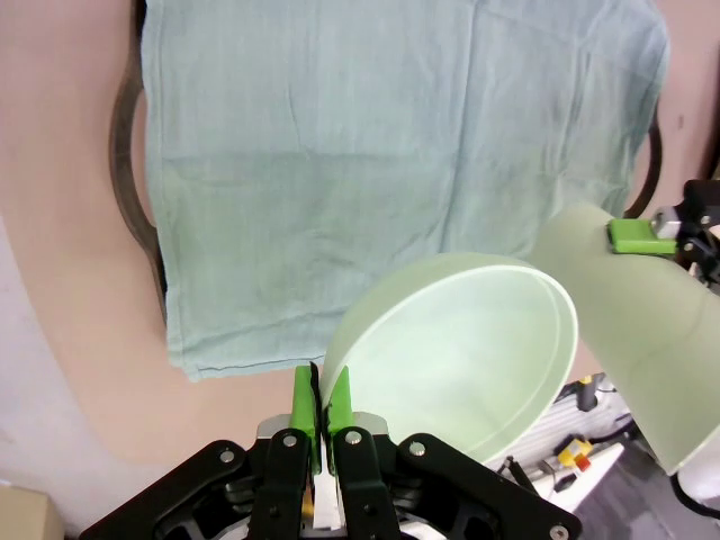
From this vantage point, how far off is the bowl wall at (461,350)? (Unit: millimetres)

It's about 181 mm away.

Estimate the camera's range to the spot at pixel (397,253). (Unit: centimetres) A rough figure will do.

Close to 30 cm.

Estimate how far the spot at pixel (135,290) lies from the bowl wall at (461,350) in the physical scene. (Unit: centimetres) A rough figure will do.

Around 22 cm.

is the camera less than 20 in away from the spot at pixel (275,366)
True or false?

true

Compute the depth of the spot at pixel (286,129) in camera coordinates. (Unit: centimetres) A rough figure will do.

Roughly 23 cm.

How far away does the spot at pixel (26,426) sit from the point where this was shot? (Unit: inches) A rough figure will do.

About 51 in.

